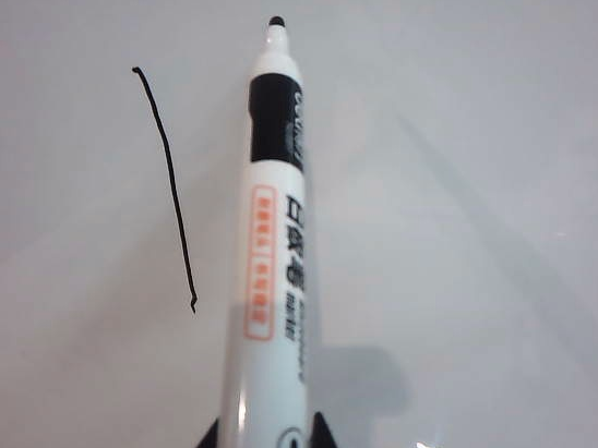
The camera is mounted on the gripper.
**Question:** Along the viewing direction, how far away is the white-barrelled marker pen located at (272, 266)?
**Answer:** 3.7 in

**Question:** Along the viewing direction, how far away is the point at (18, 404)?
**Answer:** 14.7 in

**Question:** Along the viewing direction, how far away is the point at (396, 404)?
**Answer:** 9.3 in

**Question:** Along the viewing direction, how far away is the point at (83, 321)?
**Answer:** 11.6 in

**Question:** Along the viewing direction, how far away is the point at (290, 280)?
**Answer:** 3.8 in

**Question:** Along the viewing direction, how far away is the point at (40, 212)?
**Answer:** 10.7 in

